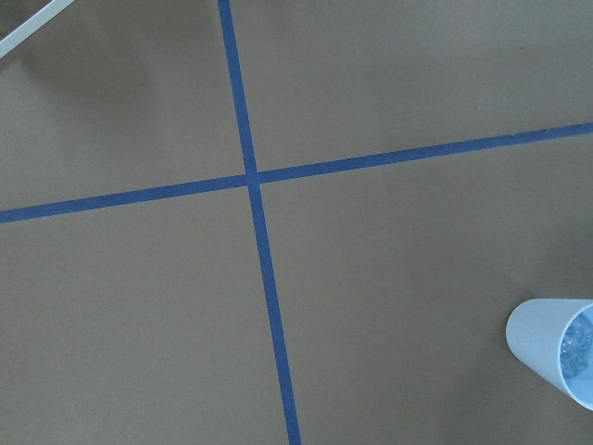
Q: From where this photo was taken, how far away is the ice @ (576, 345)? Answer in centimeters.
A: About 34.8 centimeters.
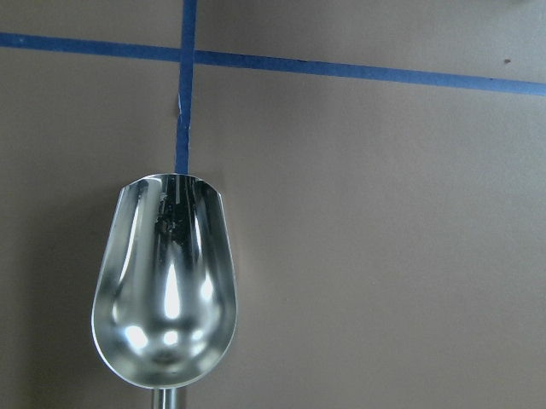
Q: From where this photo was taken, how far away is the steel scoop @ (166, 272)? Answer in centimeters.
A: About 28.3 centimeters.
